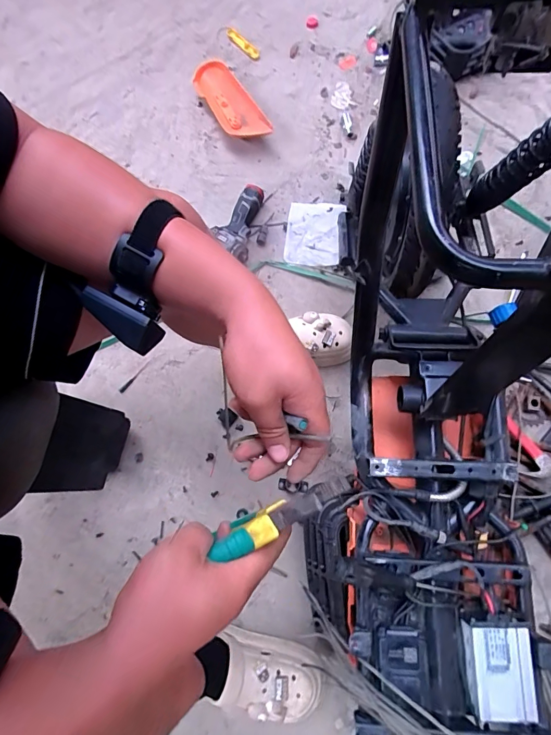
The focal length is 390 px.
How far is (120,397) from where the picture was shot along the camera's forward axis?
88.7 cm

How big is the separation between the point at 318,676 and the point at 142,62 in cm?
152.6

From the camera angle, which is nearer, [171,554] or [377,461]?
[171,554]

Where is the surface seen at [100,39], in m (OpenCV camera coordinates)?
(-0.543, -1.016, 1.208)

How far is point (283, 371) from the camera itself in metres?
0.280

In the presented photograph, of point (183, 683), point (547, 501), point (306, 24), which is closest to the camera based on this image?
point (183, 683)

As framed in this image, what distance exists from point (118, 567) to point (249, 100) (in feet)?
3.762

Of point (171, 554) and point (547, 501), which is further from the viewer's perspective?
point (547, 501)

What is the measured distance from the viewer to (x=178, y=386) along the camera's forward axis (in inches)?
35.01

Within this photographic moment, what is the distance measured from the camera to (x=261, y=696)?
0.643 metres

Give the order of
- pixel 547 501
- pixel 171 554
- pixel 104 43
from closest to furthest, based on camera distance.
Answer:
pixel 171 554 → pixel 547 501 → pixel 104 43

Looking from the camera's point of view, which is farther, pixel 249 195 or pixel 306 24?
pixel 306 24

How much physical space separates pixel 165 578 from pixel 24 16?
1.784 m

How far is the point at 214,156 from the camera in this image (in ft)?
3.393

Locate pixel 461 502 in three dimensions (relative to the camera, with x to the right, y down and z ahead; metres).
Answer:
(0.251, 0.182, 0.526)

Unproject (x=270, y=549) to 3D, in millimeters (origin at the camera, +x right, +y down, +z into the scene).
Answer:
(-4, 139, 298)

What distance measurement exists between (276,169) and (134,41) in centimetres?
61.2

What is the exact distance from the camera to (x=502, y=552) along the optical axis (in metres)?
0.546

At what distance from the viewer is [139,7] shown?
1.162m

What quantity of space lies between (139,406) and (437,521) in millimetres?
646

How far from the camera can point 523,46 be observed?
0.328m

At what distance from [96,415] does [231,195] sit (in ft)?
2.123

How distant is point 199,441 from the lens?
850 mm
